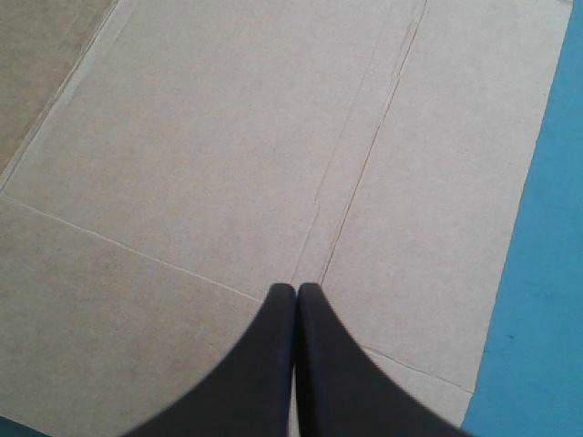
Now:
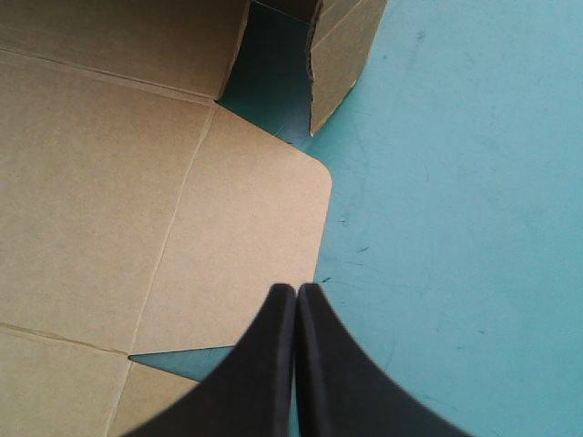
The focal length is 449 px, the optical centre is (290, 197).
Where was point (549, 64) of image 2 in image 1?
out of view
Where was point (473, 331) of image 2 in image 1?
[503, 336]
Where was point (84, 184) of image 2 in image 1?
[93, 131]
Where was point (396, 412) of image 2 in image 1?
on the gripper
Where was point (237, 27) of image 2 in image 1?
out of view
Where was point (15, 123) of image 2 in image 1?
[21, 54]
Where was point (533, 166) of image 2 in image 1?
out of view
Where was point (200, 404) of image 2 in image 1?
on the gripper
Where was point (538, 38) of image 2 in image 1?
out of view
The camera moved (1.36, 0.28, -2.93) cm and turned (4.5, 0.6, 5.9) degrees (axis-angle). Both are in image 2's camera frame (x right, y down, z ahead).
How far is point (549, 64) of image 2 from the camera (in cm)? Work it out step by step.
Match in image 1: out of view, so can't triangulate
Depth ~ 36.1 cm
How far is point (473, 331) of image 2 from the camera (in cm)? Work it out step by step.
Match in image 1: (503, 336)
Lens distortion: small
Without the rotation = (503, 336) rotated by (-4.5, -0.6, -5.9) degrees = (518, 352)
Disparity in x = 518 - 473 = 45 px
Pixels from centre = 518 - 290 = 228 px
Depth = (focal length * move right - pixels from centre * move ahead) / disparity = (449 * 1.36 - 228 * (-2.93)) / 45 = (610.64 - (-668.04)) / 45 = 1278.68 / 45 = 28.4 cm
